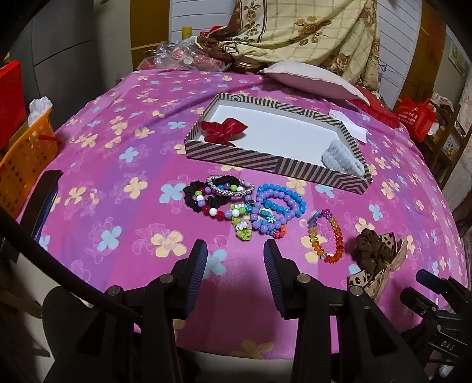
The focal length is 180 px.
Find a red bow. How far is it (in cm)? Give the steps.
Pixel: (220, 133)
Endpoints: (200, 126), (239, 133)
Size in the image = √((239 - 200)² + (133 - 126)²) = 40 px
True size ≈ 7.2 cm
Distance from the camera = focal length × true size / size in the image = 180 × 7.2 / 40 = 32.4 cm
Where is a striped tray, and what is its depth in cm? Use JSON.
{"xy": [202, 150], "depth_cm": 27.4}
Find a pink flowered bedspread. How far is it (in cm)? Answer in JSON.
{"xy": [120, 224], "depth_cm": 20.6}
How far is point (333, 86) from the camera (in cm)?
48.8
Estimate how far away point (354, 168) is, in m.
0.27
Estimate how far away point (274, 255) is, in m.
0.10
